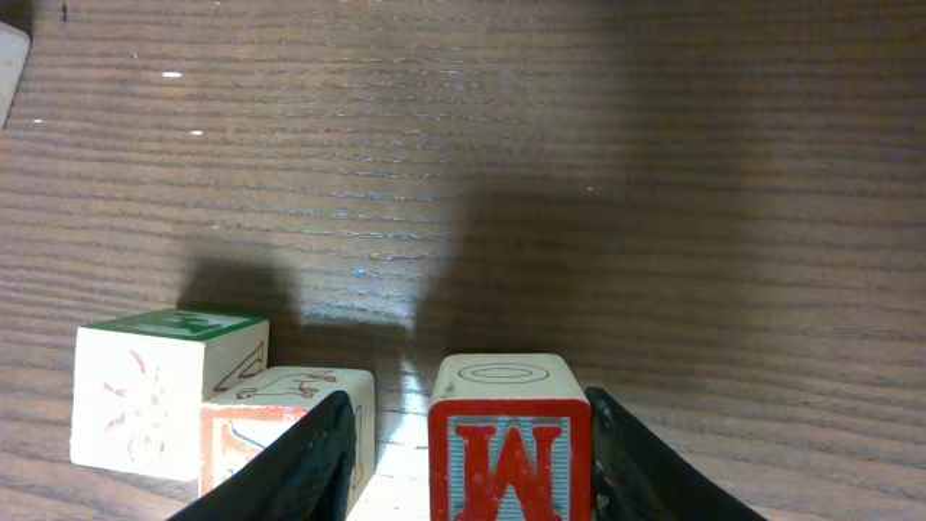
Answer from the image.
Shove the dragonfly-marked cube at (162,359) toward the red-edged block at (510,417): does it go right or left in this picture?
right
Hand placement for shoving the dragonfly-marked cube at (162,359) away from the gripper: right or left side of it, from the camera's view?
right
